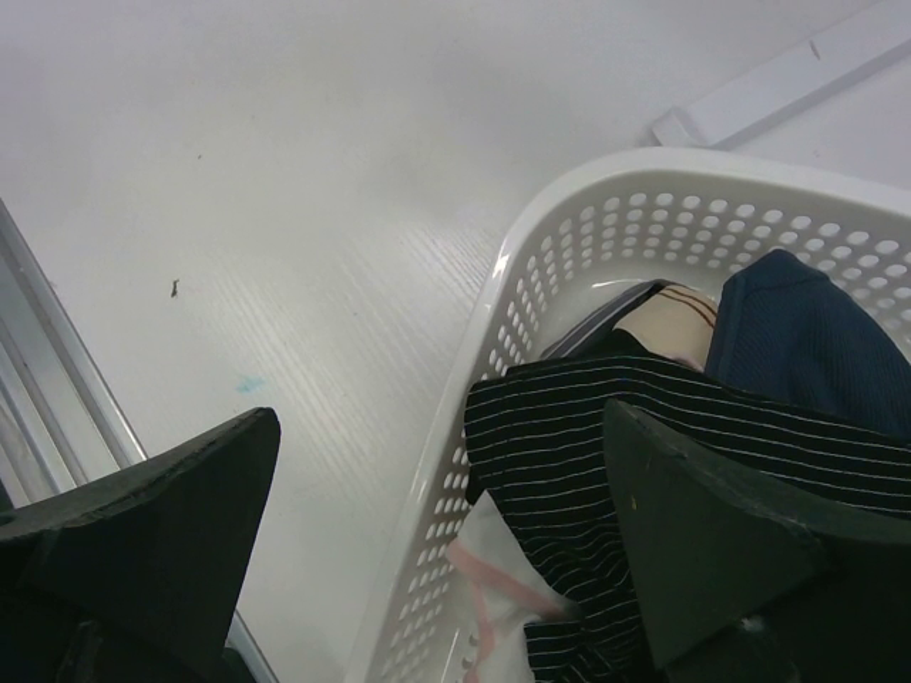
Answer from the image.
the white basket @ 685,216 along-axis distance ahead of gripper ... 13.3 centimetres
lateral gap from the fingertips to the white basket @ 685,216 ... right by 11.2 centimetres
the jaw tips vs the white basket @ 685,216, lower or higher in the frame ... lower
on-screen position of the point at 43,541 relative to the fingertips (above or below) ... below
